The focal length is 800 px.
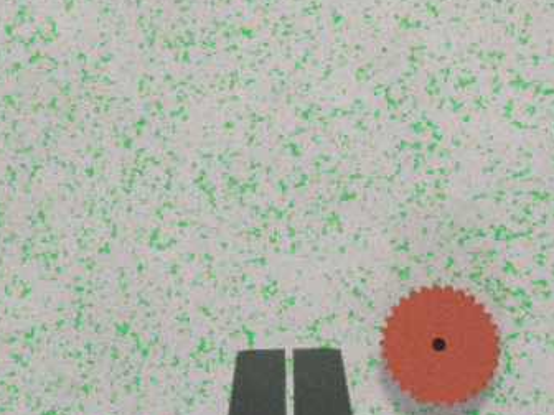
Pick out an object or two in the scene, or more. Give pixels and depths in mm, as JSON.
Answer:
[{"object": "gear", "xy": [422, 351], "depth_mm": 324}]

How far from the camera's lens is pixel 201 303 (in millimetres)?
370

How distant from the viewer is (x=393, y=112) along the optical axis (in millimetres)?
357

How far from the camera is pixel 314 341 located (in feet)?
1.160

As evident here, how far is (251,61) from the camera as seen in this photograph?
379 mm

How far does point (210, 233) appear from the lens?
14.70 inches

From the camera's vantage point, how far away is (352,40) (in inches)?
14.44

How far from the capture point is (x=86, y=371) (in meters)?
0.381
